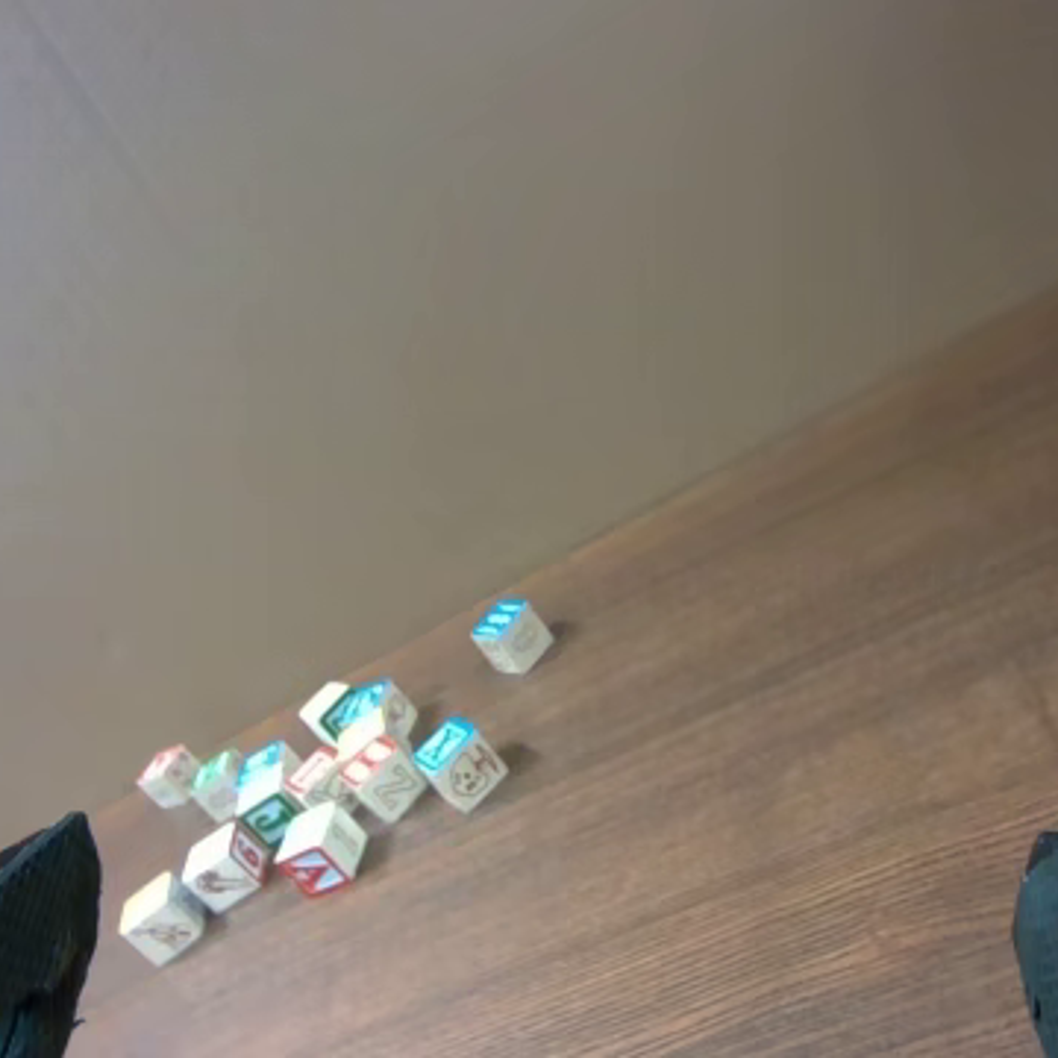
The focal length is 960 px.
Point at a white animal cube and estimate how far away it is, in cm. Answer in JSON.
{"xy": [166, 915], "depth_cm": 50.6}
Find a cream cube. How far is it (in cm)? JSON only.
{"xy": [380, 777], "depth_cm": 48.8}
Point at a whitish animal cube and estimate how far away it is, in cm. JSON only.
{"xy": [321, 850], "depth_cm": 46.5}
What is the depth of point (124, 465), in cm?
63.6
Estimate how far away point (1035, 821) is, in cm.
28.8
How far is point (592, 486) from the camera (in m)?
0.635
